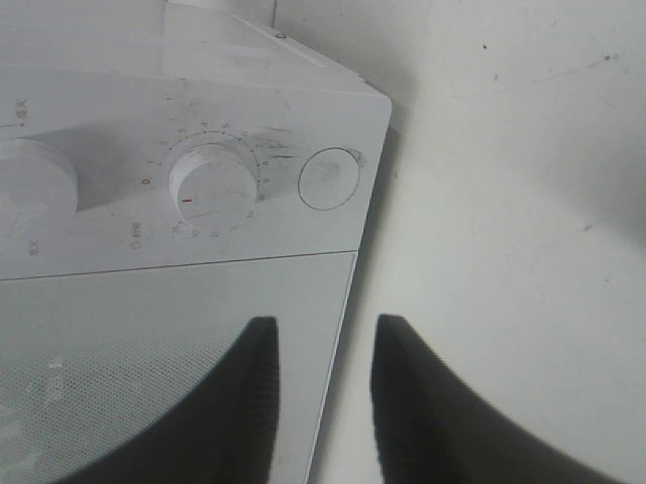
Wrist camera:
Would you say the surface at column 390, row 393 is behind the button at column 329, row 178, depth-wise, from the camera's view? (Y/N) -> N.
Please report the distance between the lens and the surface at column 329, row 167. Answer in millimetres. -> 262
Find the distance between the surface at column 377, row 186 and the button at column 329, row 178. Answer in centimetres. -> 5.4
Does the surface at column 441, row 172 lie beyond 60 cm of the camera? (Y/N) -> N.
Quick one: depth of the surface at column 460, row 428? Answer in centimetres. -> 7.2
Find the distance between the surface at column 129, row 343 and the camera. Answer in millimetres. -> 263
